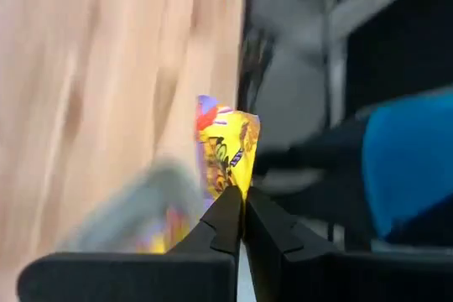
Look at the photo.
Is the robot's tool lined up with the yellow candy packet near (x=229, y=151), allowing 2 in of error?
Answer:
Yes.
